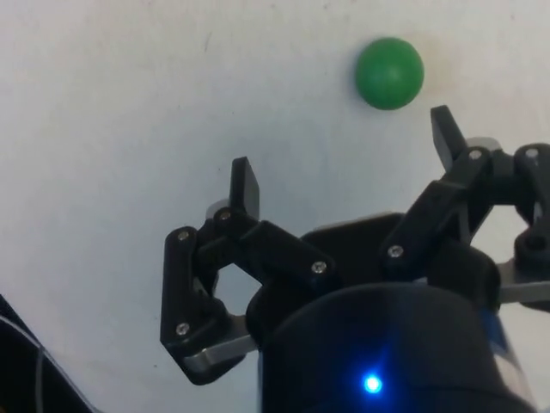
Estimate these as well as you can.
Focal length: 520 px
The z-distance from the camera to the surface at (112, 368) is 62 centimeters.
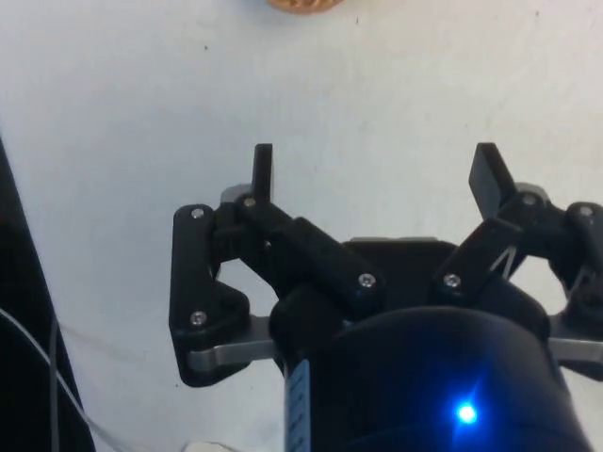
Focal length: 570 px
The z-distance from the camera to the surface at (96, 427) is 74 centimeters.
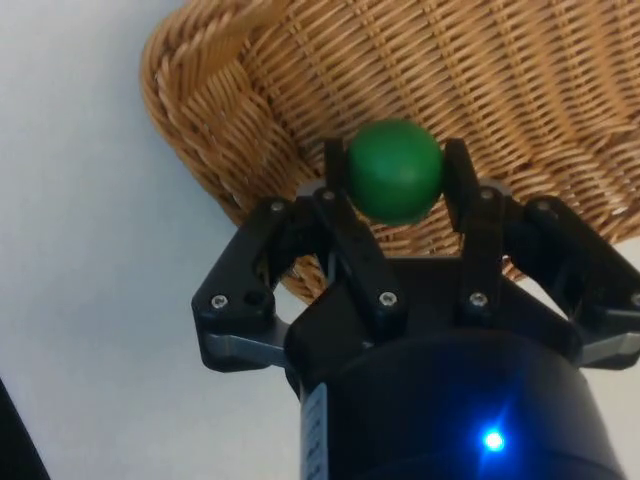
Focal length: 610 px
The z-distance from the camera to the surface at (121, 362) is 43 centimeters.
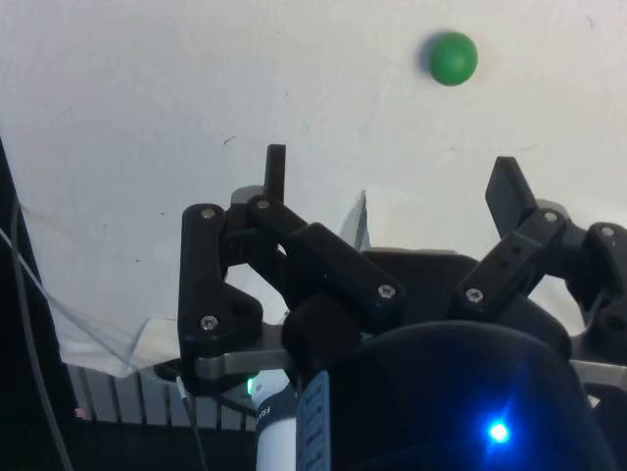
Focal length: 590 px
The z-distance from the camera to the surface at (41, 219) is 68 centimeters.
